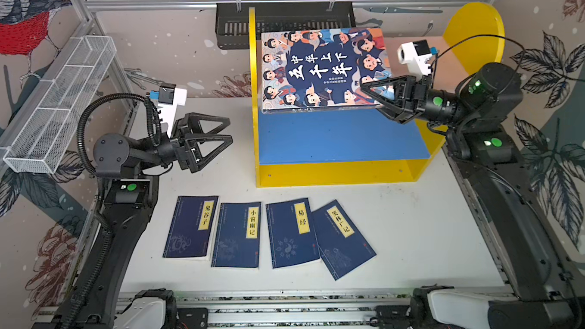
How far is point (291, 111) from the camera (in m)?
0.565
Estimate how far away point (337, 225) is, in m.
0.890
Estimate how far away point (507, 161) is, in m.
0.471
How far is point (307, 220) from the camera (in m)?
0.887
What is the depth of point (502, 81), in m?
0.459
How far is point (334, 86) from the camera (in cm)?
56.7
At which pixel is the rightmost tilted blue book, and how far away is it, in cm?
(340, 242), 85.8 cm
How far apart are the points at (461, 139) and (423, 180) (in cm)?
54.1
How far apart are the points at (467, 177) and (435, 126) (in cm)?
9.6
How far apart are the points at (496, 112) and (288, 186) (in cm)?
62.0
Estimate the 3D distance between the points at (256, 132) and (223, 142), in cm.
23.3
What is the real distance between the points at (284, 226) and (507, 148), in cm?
57.2
